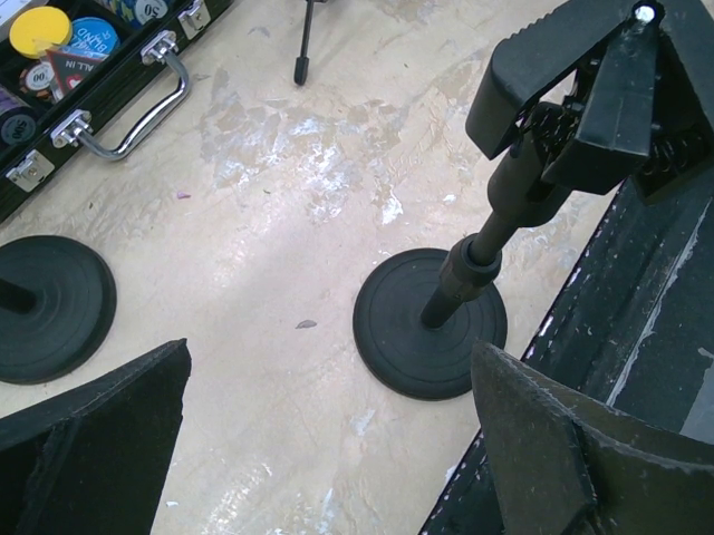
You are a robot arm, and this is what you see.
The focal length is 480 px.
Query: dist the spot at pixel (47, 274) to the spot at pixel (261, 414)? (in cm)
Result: It comes to 18.5 centimeters.
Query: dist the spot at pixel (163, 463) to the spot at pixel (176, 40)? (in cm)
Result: It comes to 38.1 centimeters.
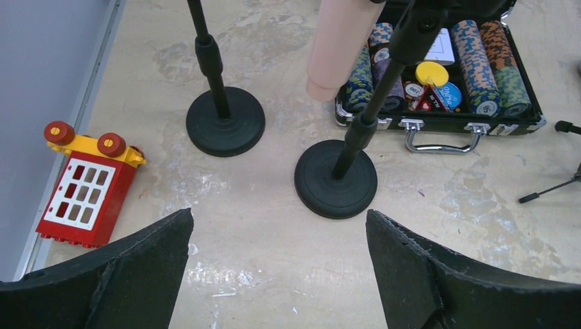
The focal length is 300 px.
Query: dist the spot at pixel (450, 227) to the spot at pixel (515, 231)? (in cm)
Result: It comes to 8.8 centimeters.
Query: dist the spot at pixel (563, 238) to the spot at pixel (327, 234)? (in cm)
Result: It comes to 31.3 centimeters.
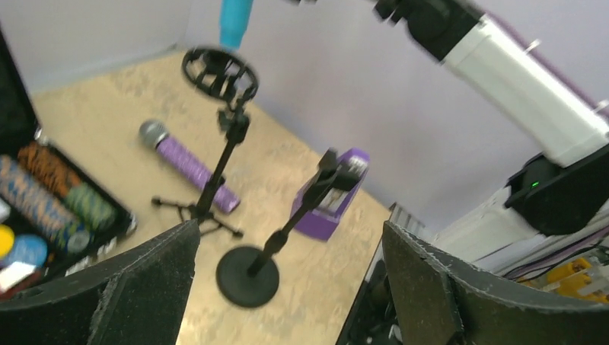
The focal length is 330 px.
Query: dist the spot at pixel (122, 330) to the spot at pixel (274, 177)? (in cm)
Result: It comes to 65.3 centimeters.
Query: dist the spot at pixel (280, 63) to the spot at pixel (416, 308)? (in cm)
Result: It comes to 78.5 centimeters.
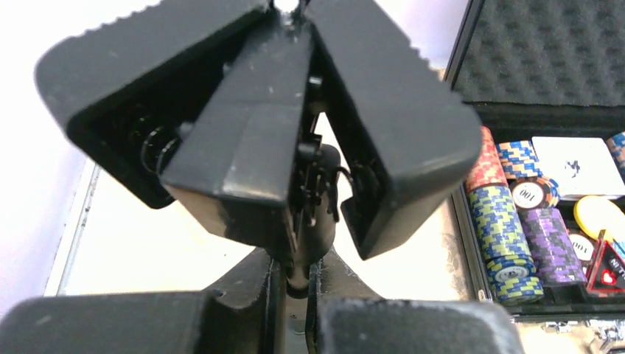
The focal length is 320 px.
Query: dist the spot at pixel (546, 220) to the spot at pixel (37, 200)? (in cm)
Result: It comes to 47.7 centimeters.
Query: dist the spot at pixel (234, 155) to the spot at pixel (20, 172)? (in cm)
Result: It comes to 33.8 centimeters.
